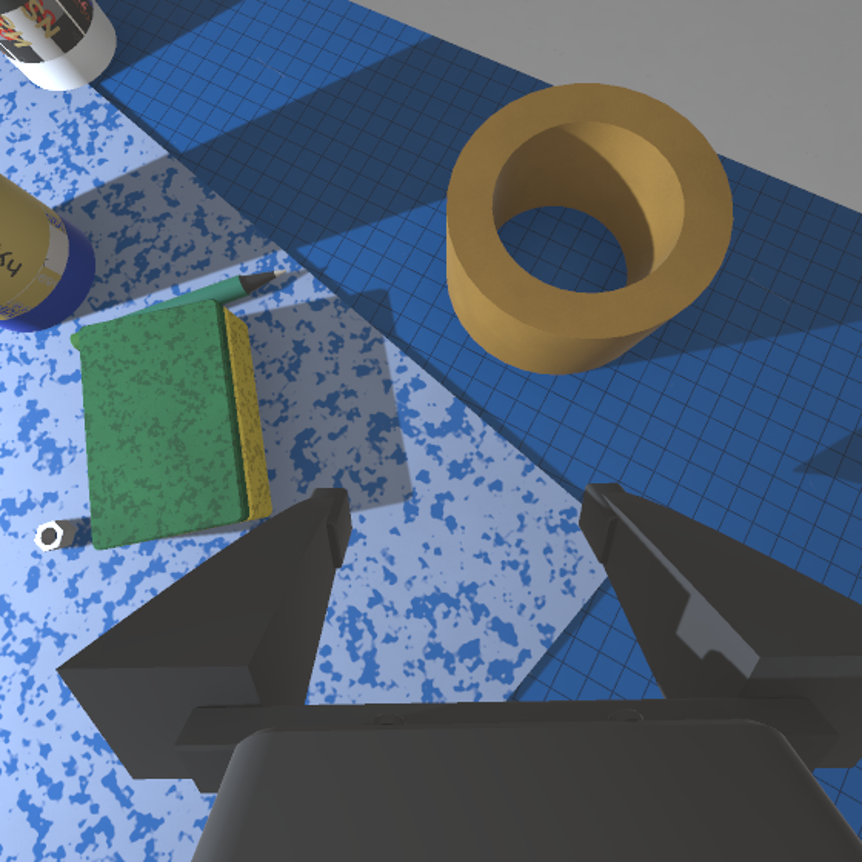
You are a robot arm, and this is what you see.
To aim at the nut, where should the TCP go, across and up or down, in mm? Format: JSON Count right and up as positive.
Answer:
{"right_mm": -198, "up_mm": -56}
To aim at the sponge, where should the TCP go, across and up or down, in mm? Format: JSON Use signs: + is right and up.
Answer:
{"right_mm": -123, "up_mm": 3}
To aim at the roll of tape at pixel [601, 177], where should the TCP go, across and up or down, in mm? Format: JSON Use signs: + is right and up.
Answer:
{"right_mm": 71, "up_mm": 104}
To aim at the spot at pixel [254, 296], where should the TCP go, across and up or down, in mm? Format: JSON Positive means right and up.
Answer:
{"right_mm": -104, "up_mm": 50}
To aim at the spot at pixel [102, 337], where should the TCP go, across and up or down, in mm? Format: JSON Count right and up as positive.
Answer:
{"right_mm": -160, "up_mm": 36}
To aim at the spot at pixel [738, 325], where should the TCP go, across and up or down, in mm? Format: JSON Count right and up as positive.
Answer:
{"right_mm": 145, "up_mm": 38}
